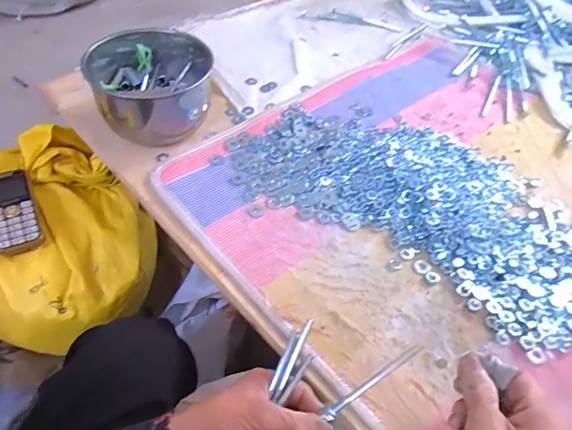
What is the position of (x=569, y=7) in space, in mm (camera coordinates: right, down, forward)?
(577, -422, 920)

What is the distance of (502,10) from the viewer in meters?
0.921

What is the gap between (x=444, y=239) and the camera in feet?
1.596

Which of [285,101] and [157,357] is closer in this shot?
[157,357]

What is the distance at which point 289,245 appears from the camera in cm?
46.9

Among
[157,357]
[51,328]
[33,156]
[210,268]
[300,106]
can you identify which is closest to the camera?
[157,357]

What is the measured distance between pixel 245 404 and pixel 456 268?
28.4 cm

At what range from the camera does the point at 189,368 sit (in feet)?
1.360

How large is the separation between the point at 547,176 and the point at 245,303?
481 millimetres

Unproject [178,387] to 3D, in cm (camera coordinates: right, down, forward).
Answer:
(-10.7, 17.1, 38.6)

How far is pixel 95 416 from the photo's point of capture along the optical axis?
340 millimetres

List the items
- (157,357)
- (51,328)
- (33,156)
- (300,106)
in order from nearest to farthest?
(157,357)
(51,328)
(33,156)
(300,106)

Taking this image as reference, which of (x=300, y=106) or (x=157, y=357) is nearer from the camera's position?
(x=157, y=357)

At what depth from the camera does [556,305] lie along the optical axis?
457 mm

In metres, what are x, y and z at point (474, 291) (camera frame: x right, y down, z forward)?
(0.203, 0.085, 0.457)

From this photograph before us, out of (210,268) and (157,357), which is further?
(210,268)

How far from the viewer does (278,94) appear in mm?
664

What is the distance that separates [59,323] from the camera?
1.568 ft

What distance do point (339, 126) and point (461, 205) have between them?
0.211 m

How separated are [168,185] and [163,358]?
0.213m

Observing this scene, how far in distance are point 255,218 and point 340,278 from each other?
0.404ft

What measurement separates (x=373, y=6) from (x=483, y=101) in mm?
358

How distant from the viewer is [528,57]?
0.823m
